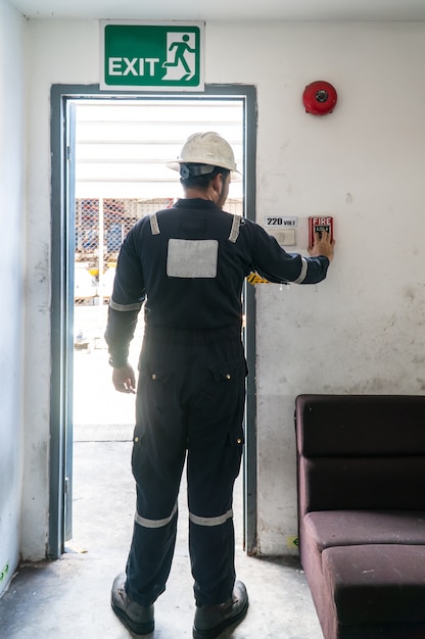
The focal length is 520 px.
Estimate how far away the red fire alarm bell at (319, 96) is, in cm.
240.4
